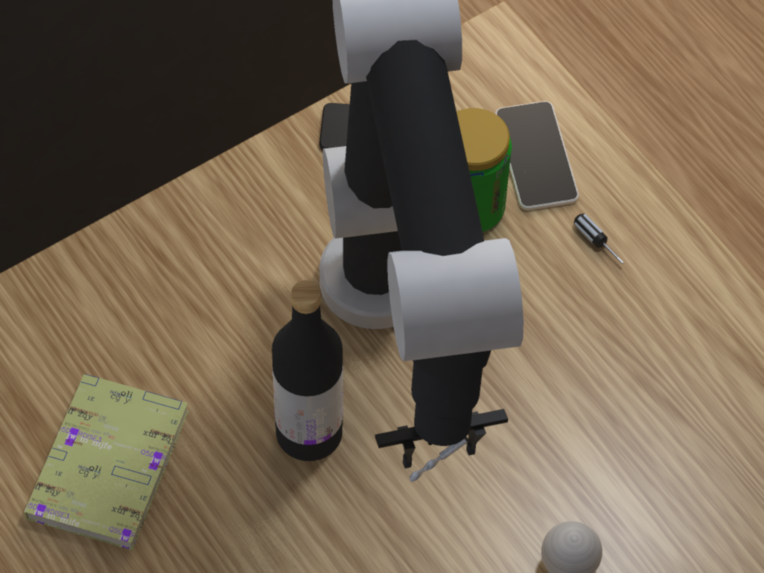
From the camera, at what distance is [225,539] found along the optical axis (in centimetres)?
261.6

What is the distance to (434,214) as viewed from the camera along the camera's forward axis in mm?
2157

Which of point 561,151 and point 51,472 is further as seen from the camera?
point 561,151

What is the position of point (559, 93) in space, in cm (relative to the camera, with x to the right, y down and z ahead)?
(22.1, -24.0, 294.6)

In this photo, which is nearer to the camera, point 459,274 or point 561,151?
point 459,274

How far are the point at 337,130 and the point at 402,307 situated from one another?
81.2 cm

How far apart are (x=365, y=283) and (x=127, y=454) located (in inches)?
13.27

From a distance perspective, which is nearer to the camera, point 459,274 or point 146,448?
point 459,274

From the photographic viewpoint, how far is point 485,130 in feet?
8.969

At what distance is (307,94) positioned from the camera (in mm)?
3370

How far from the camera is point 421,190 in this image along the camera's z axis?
216.6 centimetres

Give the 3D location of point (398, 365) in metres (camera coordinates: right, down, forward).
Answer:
(0.019, 0.091, 2.737)

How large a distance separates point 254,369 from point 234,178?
26.9 centimetres

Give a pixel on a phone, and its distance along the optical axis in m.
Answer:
(538, 157), 2.885 m

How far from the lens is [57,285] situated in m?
2.787

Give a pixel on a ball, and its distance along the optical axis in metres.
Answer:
[571, 548], 2.545 metres

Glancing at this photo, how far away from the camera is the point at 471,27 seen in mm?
2999

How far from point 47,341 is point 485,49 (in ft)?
2.213

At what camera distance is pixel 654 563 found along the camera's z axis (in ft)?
8.559
